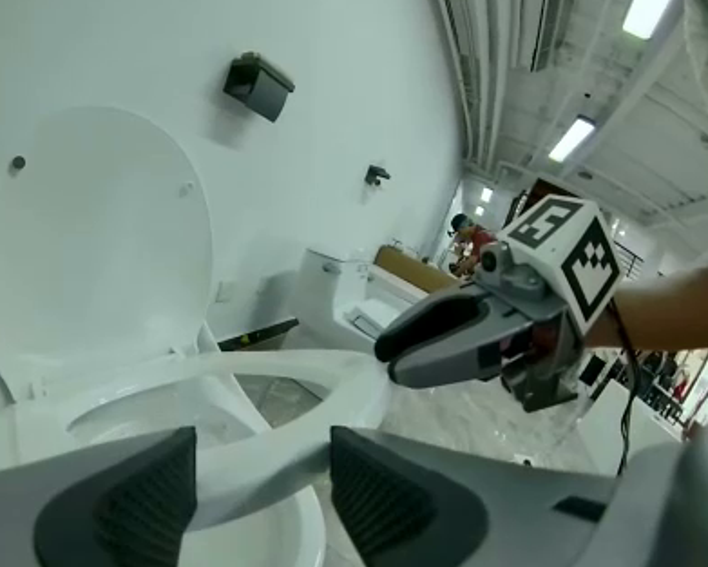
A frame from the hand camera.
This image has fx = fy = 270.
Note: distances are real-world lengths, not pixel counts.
- the spot at [426, 229]–the spot at [86, 223] distance: 155.7 inches.
- closer one (the spot at [138, 468], the spot at [86, 223]): The spot at [138, 468].
- viewer distance to the spot at [368, 482]: 2.8 inches.
- distance camera to the spot at [312, 493]: 13.1 inches.
- camera range to the spot at [426, 229]: 153.5 inches.
- the spot at [487, 172] compared to the spot at [225, 241], nearer: The spot at [225, 241].
- Euclidean the spot at [138, 468]–the spot at [487, 172]: 213.1 inches.
